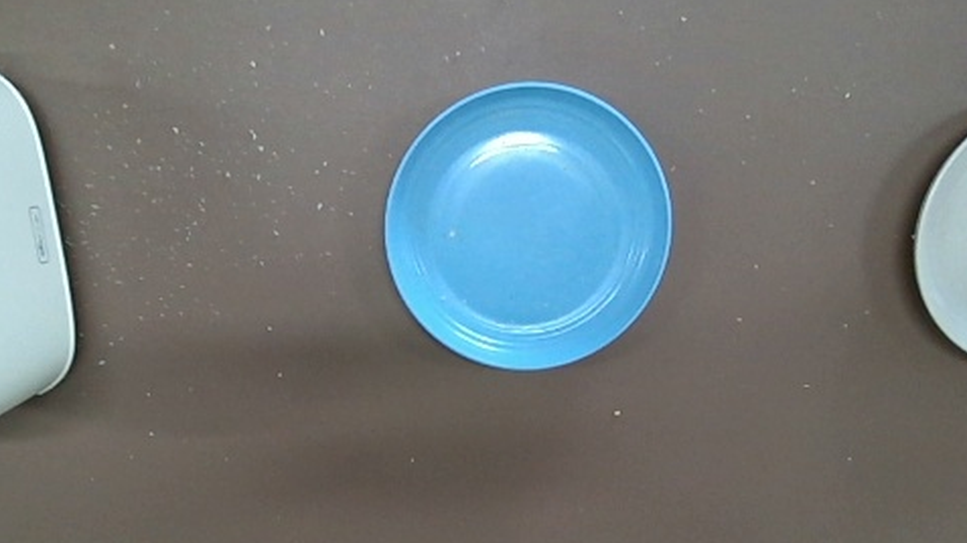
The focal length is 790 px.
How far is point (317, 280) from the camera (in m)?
0.572
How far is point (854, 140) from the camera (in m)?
0.560
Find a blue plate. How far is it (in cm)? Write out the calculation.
Location: (530, 209)
Opposite edges: (386, 225), (670, 225)
Size in the image = 670 - 386 = 284 px
Actual size ~ 19.9 cm
Depth = focal length * actual size / size in the image = 790 * 19.9 / 284 = 55.4 cm
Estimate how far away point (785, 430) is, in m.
0.610
